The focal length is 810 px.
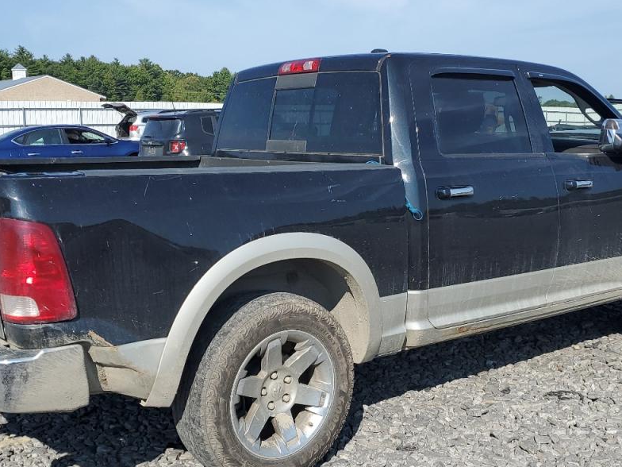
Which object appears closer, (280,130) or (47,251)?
(47,251)

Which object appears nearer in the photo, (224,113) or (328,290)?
(328,290)

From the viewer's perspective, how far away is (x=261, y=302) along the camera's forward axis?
11.5 ft

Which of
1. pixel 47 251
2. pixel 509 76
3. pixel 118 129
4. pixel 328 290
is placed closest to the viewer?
pixel 47 251

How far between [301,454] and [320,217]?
107 centimetres

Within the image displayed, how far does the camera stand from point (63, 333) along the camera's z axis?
3.01 m

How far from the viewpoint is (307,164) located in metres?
4.26

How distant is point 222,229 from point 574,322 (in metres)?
3.90

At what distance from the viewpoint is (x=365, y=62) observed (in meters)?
4.27

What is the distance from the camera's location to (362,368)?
5.28m

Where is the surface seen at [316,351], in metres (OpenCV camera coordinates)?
(0.03, 0.53, 3.64)

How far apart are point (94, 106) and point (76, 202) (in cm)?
3844

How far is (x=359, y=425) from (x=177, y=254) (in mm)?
1620

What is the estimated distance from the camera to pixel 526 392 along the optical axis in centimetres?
476

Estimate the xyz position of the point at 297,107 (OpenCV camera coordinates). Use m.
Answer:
(-0.08, -0.72, 4.65)

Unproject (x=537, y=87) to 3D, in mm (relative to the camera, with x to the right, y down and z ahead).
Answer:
(1380, -886, 4928)

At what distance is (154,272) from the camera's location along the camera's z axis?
3.17m

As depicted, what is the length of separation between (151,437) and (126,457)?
9.8 inches

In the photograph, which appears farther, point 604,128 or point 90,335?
point 604,128

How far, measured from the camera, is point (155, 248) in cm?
317

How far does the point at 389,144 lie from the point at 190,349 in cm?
146

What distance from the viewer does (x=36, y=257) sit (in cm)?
295

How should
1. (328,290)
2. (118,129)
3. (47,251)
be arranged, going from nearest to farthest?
1. (47,251)
2. (328,290)
3. (118,129)
